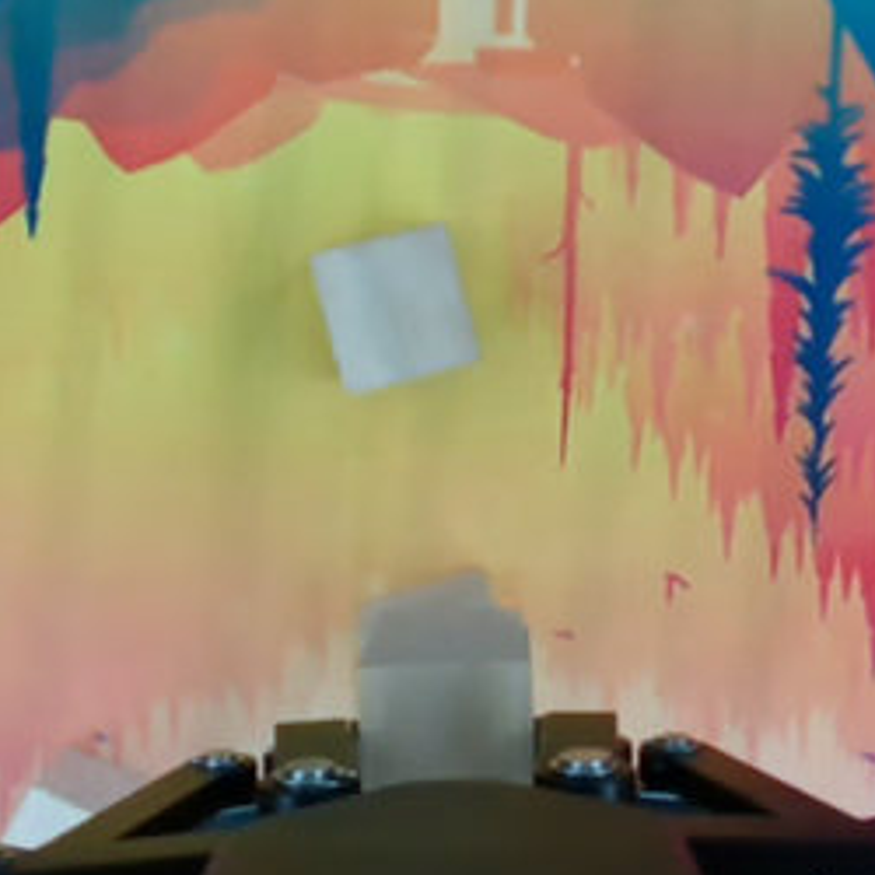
Q: From the camera, how far is the block located at x=393, y=302?
A: 327mm
Q: What gripper opening do I need for the block located at x=393, y=302?
A: 28mm
